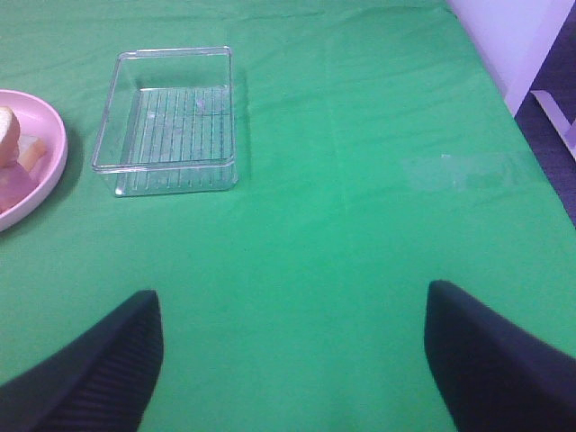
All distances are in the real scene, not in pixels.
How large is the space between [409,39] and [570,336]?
0.44m

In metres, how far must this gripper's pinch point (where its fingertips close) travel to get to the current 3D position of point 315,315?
0.26

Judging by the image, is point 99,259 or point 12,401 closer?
point 12,401

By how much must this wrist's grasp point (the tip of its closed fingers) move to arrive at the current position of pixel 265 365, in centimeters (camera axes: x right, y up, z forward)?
(-1.7, -9.6, 22.8)

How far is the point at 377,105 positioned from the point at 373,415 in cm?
35.3

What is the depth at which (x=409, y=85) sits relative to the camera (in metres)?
0.57

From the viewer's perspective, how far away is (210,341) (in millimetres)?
361

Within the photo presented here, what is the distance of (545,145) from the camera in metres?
1.52

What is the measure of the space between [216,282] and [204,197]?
0.325 feet

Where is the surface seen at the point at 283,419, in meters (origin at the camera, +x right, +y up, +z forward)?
(-0.004, -0.157, 0.325)

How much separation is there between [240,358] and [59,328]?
5.90 inches

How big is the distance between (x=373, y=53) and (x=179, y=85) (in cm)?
26.5

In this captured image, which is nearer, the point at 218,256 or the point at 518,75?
the point at 218,256

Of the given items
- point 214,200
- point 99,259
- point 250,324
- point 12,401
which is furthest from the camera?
point 214,200

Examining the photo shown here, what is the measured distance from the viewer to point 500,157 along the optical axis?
1.621 feet

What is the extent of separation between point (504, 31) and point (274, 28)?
0.32 metres

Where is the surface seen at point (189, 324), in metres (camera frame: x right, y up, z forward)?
(-0.081, -0.102, 0.370)

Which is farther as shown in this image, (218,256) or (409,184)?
(409,184)

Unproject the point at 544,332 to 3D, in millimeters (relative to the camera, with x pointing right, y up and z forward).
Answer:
(206, -106, 366)

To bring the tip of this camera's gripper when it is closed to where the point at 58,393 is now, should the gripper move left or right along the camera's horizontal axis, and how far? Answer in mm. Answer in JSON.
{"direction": "left", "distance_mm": 36}

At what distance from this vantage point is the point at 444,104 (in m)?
0.55

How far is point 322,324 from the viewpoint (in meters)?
0.37

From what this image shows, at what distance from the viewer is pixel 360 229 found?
0.43m

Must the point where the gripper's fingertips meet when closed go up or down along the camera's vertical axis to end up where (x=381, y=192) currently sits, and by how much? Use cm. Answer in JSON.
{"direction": "up", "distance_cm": 4.0}

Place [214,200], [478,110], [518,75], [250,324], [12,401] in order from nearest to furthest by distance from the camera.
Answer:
[12,401]
[250,324]
[214,200]
[478,110]
[518,75]

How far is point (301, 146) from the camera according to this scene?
0.51m

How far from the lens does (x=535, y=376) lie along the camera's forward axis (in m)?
0.07
